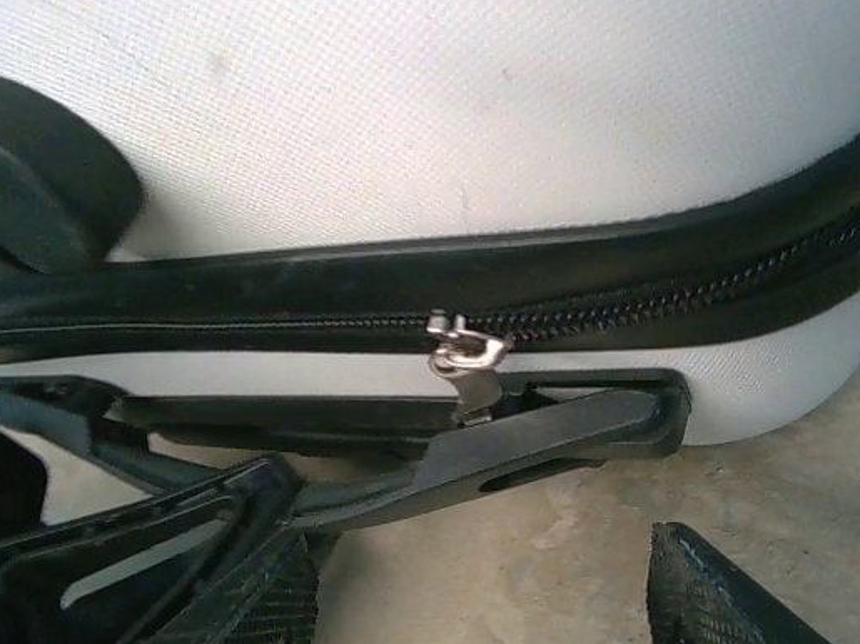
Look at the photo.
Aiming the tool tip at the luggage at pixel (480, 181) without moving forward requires 0.1 centimetres left and 4.9 centimetres up.
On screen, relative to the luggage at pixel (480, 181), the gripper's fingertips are lower.
